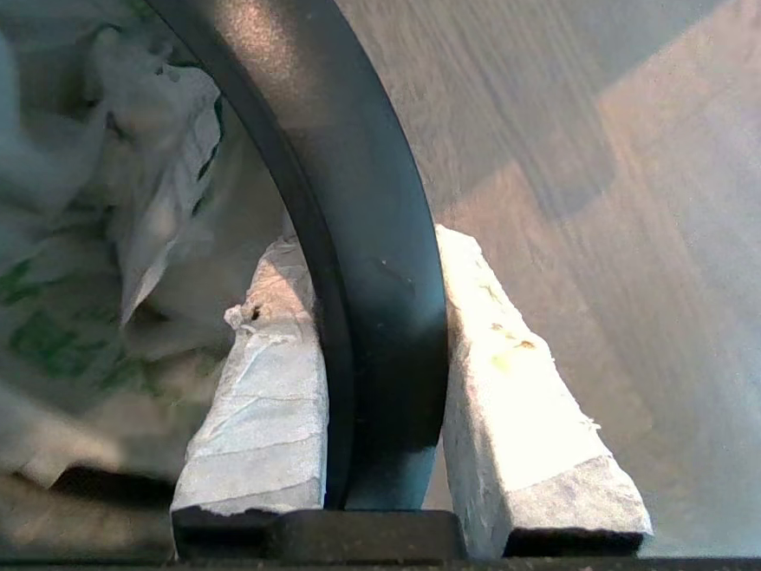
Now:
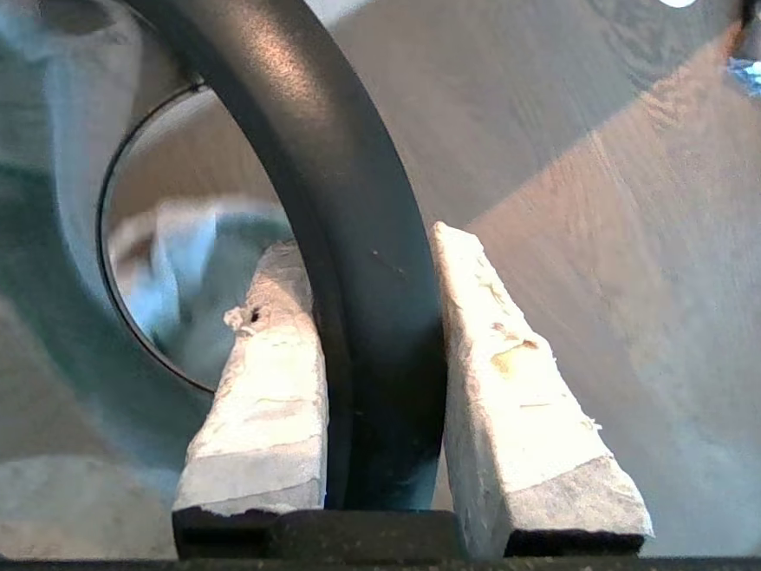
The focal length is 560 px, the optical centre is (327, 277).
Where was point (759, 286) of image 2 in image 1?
out of view
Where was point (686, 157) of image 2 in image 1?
out of view
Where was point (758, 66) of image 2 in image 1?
out of view
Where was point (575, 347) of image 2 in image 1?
[745, 248]
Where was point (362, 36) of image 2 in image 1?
out of view
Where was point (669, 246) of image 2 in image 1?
out of view
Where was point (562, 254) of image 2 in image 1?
[749, 108]
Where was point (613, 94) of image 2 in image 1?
out of view
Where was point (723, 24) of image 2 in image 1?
out of view
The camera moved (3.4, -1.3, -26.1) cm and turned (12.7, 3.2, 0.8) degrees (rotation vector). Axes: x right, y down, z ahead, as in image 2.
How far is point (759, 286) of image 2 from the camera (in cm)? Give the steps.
In image 1: out of view, so can't triangulate
Depth ≈ 98.0 cm
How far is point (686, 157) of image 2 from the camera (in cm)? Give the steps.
In image 1: out of view, so can't triangulate
Depth ≈ 94.8 cm
